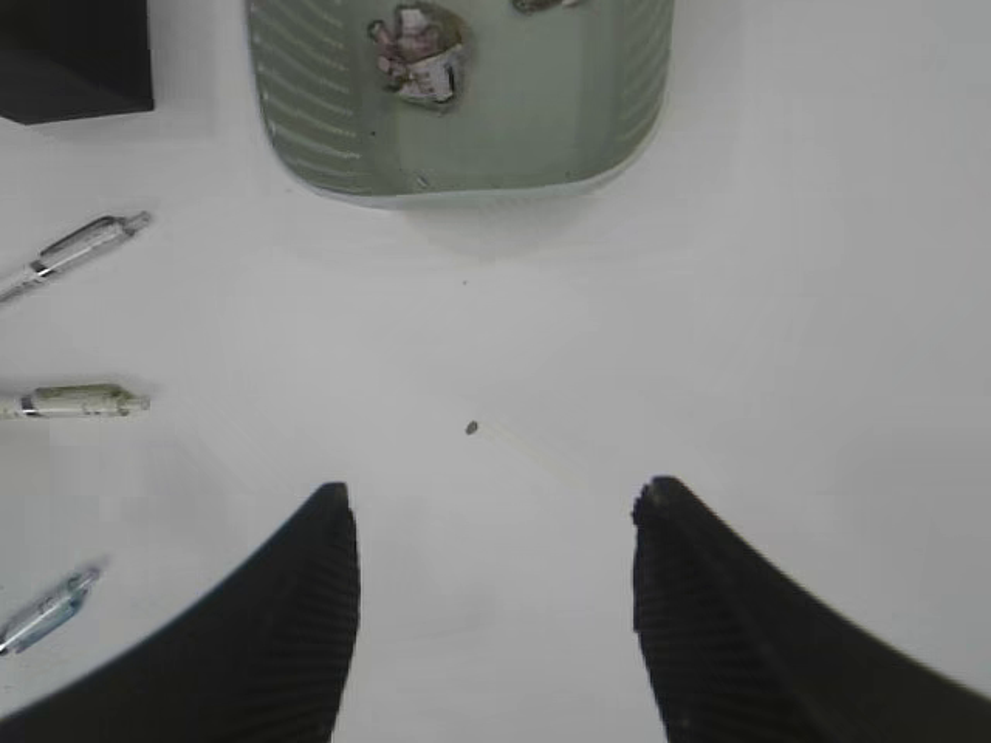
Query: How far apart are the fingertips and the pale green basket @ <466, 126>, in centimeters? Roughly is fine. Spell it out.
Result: Twenty-seven centimetres.
